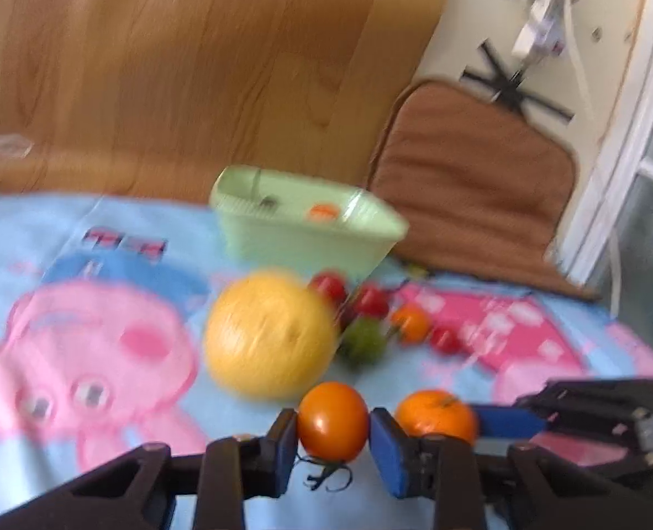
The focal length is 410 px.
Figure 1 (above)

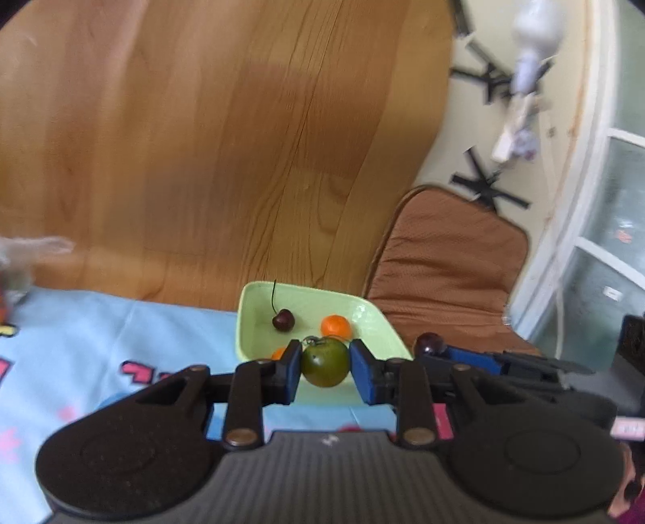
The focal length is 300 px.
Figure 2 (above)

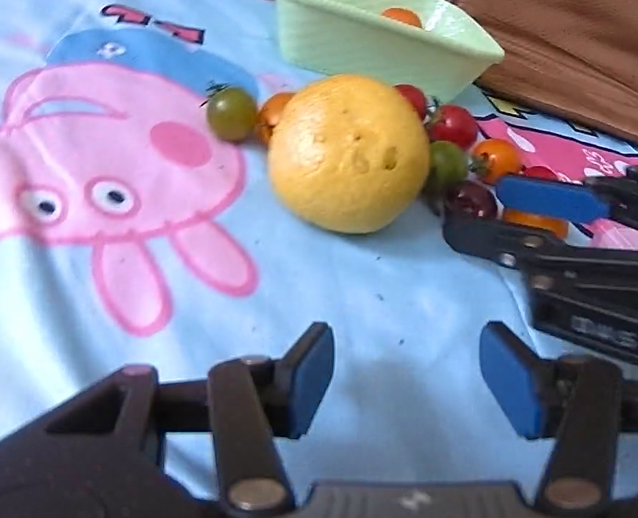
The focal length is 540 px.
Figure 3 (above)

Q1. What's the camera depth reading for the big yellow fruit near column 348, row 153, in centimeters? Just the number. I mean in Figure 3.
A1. 20.1

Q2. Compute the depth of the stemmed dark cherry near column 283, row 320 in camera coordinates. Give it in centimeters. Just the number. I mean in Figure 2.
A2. 37.0

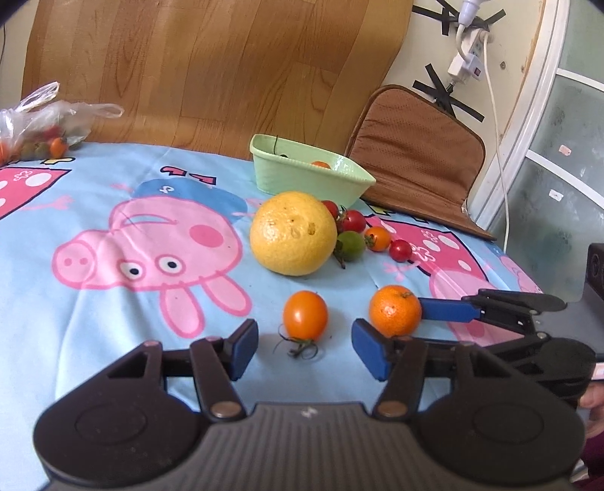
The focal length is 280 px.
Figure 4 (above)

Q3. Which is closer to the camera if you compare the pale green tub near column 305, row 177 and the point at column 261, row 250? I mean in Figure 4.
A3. point at column 261, row 250

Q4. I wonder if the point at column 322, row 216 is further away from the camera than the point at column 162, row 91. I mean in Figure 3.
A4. No.

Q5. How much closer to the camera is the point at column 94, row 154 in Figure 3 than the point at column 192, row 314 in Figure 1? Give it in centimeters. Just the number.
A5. 4.0

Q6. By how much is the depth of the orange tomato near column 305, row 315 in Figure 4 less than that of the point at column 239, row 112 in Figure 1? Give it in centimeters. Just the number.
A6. 31.7

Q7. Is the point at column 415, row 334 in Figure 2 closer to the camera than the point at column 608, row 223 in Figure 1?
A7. Yes.

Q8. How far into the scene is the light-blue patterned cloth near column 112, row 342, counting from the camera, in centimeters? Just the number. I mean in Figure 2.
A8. 25.5

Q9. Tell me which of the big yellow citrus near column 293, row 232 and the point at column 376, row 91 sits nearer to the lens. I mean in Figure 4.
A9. big yellow citrus near column 293, row 232

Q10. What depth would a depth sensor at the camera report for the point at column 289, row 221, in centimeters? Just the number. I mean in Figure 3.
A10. 23.3

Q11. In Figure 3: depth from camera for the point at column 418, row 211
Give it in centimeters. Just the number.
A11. 26.5

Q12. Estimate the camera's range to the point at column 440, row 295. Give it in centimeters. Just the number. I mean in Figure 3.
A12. 22.6

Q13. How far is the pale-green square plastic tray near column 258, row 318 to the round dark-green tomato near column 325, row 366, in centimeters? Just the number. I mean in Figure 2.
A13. 24.2

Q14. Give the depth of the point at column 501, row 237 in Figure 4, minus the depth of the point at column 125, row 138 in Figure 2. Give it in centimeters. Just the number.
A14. 37.5

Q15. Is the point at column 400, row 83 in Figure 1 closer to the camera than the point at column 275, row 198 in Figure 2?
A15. No.

